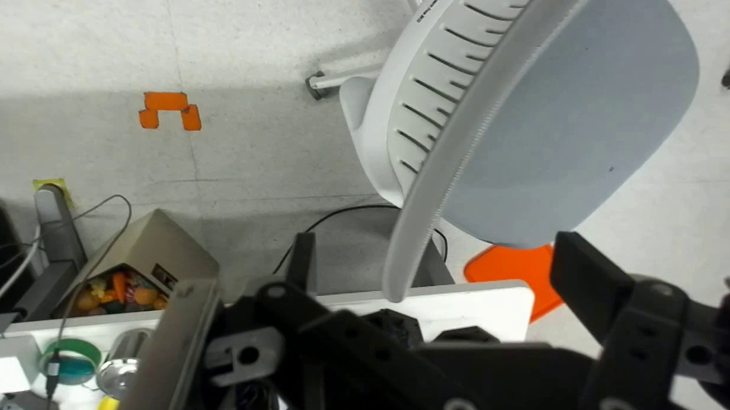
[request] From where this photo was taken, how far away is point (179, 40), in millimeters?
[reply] 1084 millimeters
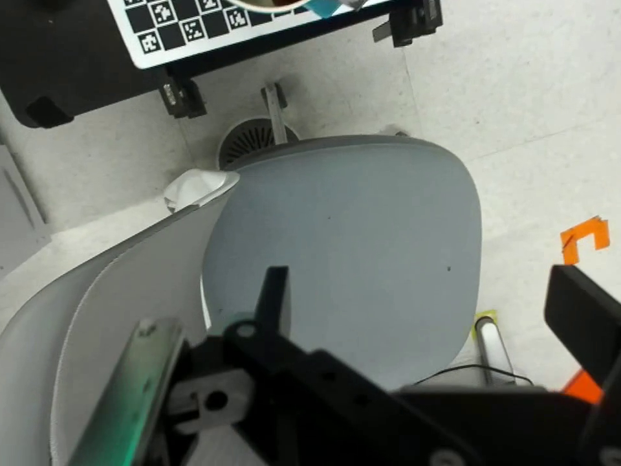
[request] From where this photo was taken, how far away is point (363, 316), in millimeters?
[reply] 829 millimeters
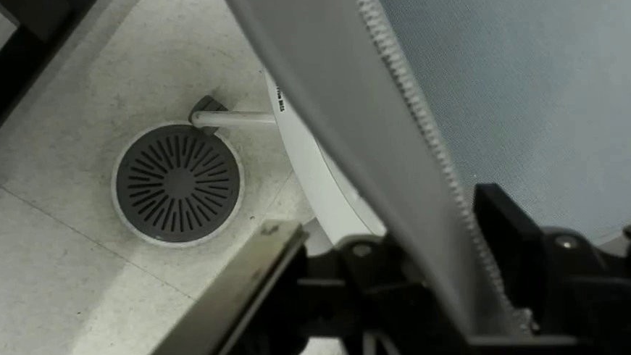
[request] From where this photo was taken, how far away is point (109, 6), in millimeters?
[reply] 1078 millimeters
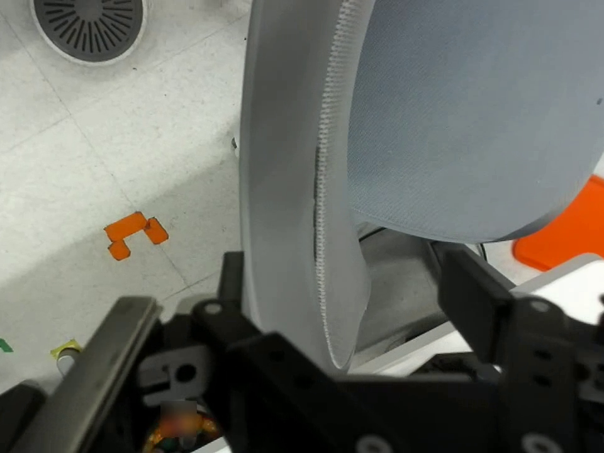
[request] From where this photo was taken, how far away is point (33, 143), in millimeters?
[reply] 1051 millimeters
